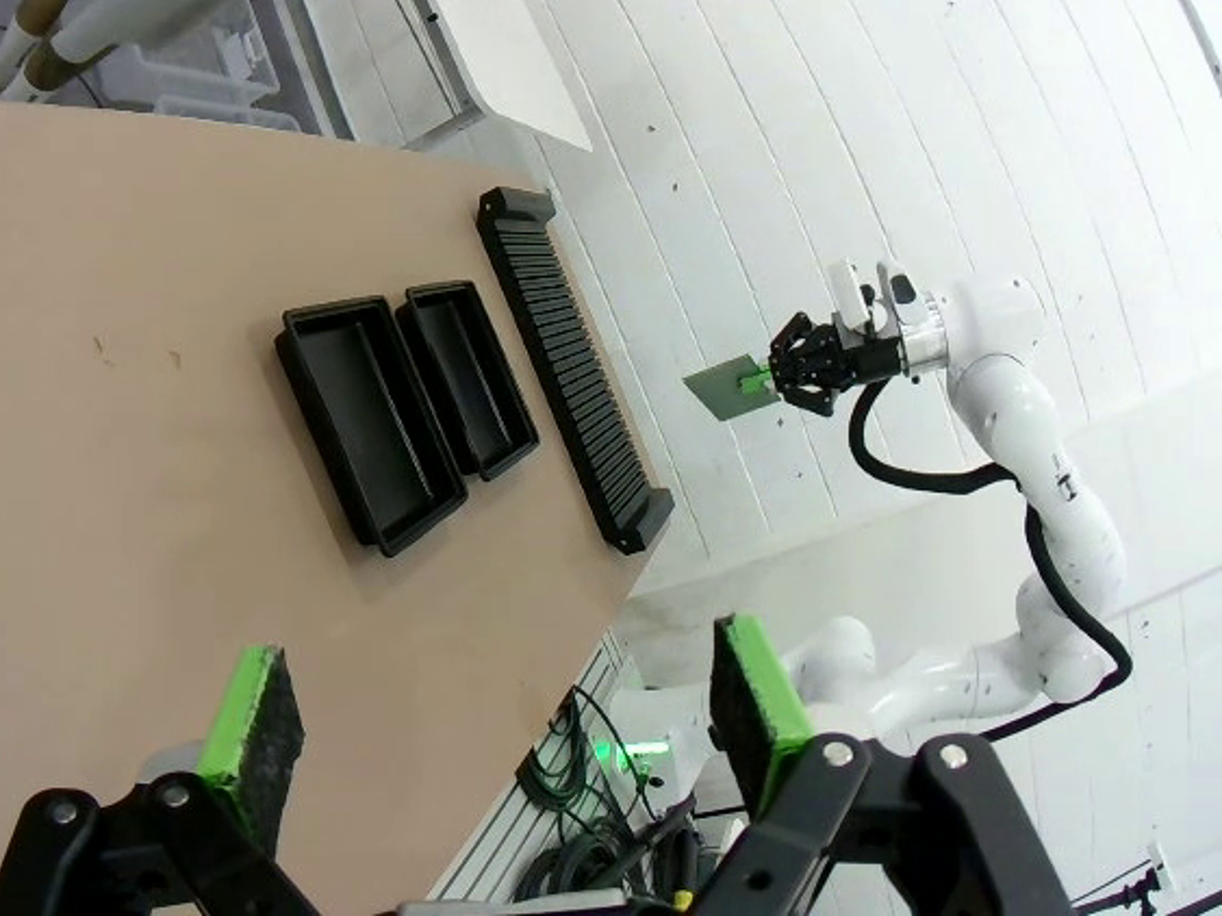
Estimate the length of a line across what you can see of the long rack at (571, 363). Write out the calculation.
Actual size ≈ 48.4 cm
Edges: (503, 187), (648, 545)
Size in the image = sqrt((648 - 503)^2 + (545 - 187)^2) = 386 px
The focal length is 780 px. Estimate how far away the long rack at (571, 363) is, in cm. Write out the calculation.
Distance from the camera = focal length * actual size / size in the image = 780 * 48.4 / 386 = 97.8 cm
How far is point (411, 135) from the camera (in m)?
2.398
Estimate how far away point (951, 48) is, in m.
1.710
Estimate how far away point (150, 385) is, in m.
0.441
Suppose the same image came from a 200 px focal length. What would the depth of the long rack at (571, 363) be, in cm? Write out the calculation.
Distance from the camera = focal length * actual size / size in the image = 200 * 48.4 / 386 = 25.1 cm
